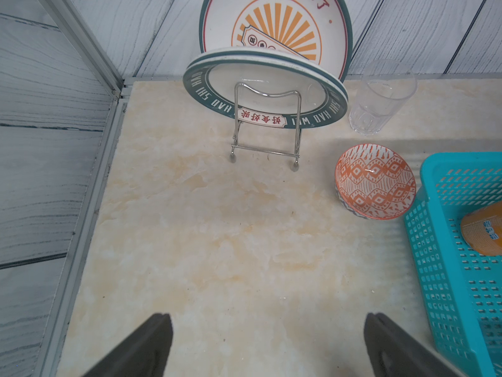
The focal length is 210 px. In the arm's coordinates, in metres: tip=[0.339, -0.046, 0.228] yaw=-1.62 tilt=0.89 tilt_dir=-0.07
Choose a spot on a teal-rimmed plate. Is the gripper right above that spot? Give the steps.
Teal-rimmed plate: at (274, 63)
Going straight down, the gripper lands at: (258, 306)
Offset right in the picture ~ 0.012 m
Offset up in the picture ~ 0.174 m
Picture right, in the arm's axes = (cos(yaw), sin(yaw)) = (cos(-1.62), sin(-1.62)) = (-0.049, -0.999)
Picture up, in the arm's axes = (-sin(yaw), cos(yaw)) = (0.999, -0.049)
Move = offset right * picture right + offset up * picture up = 0.012 * (-0.049, -0.999) + 0.174 * (0.999, -0.049) = (0.173, -0.021) m
Target = tip + move = (0.339, -0.046) + (0.173, -0.021) = (0.512, -0.067) m
Length of the move = sqrt(0.173**2 + (-0.021)**2) = 0.174 m
Lined up (within 0.02 m)? 0.174 >= 0.02, so no
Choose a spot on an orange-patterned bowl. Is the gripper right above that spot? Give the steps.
Orange-patterned bowl: at (374, 181)
Going straight down, the gripper lands at: (258, 306)
Offset right in the picture ~ 0.193 m
Offset up in the picture ~ 0.174 m
Picture right, in the arm's axes = (cos(yaw), sin(yaw)) = (cos(-1.62), sin(-1.62)) = (-0.049, -0.999)
Picture up, in the arm's axes = (-sin(yaw), cos(yaw)) = (0.999, -0.049)
Move = offset right * picture right + offset up * picture up = 0.193 * (-0.049, -0.999) + 0.174 * (0.999, -0.049) = (0.164, -0.201) m
Target = tip + move = (0.339, -0.046) + (0.164, -0.201) = (0.503, -0.247) m
Length of the move = sqrt(0.164**2 + (-0.201)**2) = 0.259 m
Lined up (within 0.02 m)? 0.259 >= 0.02, so no
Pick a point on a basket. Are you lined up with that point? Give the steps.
Basket: at (489, 297)
Going straight down, the gripper lands at: (258, 306)
Offset right in the picture ~ 0.330 m
Offset up in the picture ~ 0.008 m
Picture right, in the arm's axes = (cos(yaw), sin(yaw)) = (cos(-1.62), sin(-1.62)) = (-0.049, -0.999)
Picture up, in the arm's axes = (-sin(yaw), cos(yaw)) = (0.999, -0.049)
Move = offset right * picture right + offset up * picture up = 0.330 * (-0.049, -0.999) + 0.008 * (0.999, -0.049) = (-0.008, -0.330) m
Target = tip + move = (0.339, -0.046) + (-0.008, -0.330) = (0.331, -0.376) m
Length of the move = sqrt((-0.008)**2 + (-0.330)**2) = 0.330 m
Lined up (within 0.02 m)? 0.330 >= 0.02, so no
